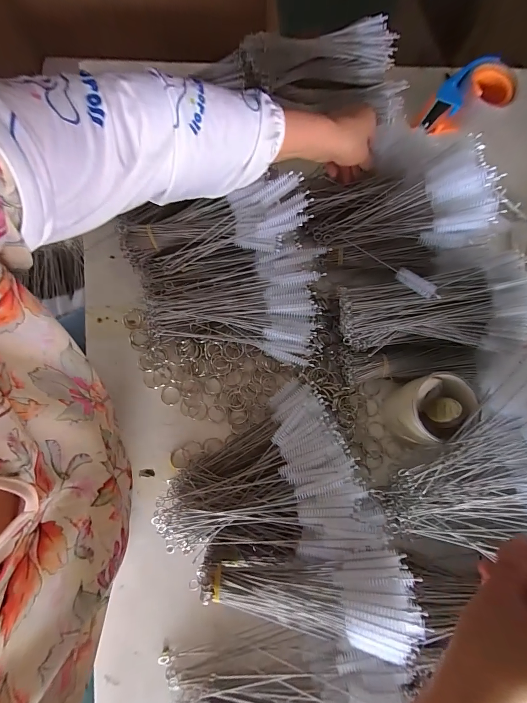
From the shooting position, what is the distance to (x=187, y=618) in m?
0.331

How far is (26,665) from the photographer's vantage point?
165 mm

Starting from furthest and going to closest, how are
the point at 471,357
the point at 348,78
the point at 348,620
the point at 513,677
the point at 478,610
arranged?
the point at 348,78 > the point at 471,357 > the point at 348,620 > the point at 478,610 > the point at 513,677

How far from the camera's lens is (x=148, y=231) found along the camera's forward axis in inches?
16.27

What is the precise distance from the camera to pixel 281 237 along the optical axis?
40.9 centimetres

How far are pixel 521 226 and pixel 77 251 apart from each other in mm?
908

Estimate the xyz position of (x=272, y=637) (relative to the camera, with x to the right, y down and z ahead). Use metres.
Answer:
(0.011, 0.322, 0.325)

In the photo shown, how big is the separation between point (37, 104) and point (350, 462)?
0.383 meters

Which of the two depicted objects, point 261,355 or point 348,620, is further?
point 261,355

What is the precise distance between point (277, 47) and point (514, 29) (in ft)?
2.411

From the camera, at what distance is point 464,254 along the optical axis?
1.281 ft

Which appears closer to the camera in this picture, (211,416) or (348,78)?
(211,416)

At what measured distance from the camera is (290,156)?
1.227ft

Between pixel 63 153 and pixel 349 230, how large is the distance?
0.332 metres

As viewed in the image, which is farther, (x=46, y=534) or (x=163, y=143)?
(x=163, y=143)

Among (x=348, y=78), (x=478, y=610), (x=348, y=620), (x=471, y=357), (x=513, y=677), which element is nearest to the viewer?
(x=513, y=677)

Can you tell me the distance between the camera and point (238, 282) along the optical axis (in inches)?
16.14

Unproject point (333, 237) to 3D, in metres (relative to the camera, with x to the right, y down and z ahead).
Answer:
(0.098, -0.155, 0.443)

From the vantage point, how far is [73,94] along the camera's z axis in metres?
0.233

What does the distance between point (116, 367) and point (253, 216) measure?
26.0cm

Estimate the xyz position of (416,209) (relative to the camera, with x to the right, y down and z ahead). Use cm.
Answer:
(18.6, -17.0, 39.0)

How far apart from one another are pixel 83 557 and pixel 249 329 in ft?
0.927

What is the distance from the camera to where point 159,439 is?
1.254 feet
